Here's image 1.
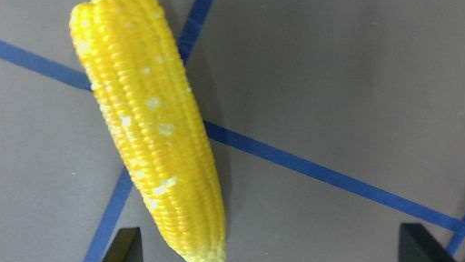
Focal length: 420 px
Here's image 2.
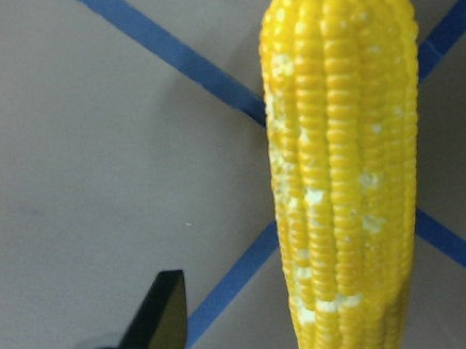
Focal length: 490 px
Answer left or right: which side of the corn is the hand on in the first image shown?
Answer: right
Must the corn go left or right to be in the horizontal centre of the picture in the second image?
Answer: left
